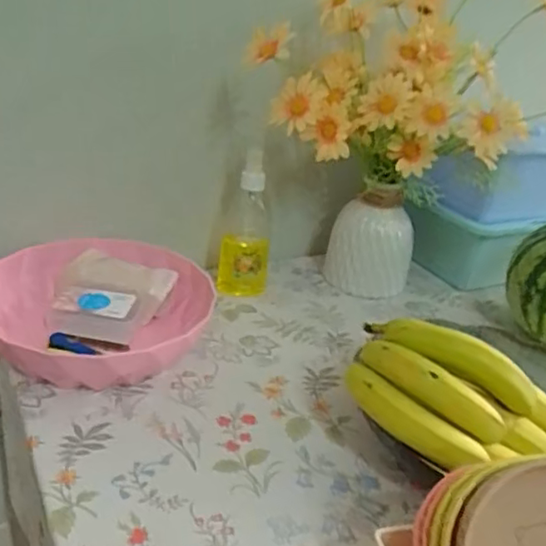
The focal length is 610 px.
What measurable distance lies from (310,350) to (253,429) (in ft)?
0.487

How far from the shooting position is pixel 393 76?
0.647 meters

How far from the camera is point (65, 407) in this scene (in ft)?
1.757

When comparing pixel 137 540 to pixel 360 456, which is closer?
pixel 137 540

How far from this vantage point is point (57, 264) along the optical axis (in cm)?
68.3

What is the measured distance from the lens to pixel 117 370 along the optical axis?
53.2 cm

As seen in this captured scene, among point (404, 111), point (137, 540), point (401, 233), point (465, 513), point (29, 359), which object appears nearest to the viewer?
point (465, 513)

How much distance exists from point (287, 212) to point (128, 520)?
53.8 centimetres

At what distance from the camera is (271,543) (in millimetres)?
440

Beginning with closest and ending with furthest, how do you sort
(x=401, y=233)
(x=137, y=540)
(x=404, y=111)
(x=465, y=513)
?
1. (x=465, y=513)
2. (x=137, y=540)
3. (x=404, y=111)
4. (x=401, y=233)

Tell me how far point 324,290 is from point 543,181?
30.8 cm

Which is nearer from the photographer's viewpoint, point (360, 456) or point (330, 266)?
point (360, 456)

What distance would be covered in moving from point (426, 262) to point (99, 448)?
1.694ft

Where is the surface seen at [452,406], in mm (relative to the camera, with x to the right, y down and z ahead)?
(135, 101, 467)

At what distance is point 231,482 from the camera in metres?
0.489

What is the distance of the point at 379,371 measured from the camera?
19.17 inches

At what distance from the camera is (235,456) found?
51.2 cm

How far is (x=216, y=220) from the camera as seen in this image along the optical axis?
0.810m

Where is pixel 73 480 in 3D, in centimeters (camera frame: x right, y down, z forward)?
(-15.5, 16.1, 46.4)

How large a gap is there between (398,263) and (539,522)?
0.446 meters

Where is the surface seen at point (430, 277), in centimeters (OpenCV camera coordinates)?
(21.8, 0.6, 85.6)

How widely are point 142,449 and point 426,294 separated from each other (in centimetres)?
46.5

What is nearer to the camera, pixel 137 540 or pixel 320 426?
pixel 137 540
